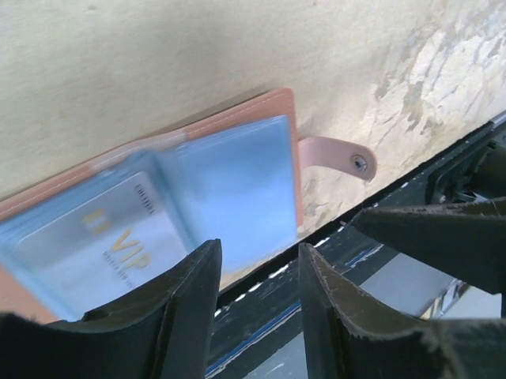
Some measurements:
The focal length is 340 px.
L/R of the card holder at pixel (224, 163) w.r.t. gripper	left
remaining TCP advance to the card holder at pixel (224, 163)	41mm
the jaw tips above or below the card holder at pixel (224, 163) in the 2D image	below
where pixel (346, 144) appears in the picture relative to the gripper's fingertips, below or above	above
